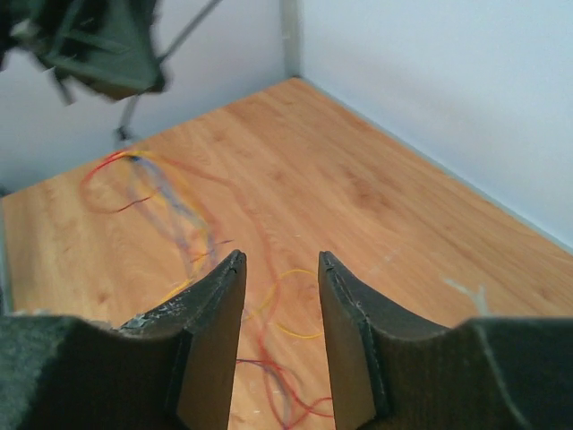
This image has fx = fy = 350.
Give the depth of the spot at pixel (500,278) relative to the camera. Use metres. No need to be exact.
0.48

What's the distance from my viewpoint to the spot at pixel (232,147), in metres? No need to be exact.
0.72

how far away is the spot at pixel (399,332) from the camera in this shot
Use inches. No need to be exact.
3

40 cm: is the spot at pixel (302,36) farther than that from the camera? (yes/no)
yes

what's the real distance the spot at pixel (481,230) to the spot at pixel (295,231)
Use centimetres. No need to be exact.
29

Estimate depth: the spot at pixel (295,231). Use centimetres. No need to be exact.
56

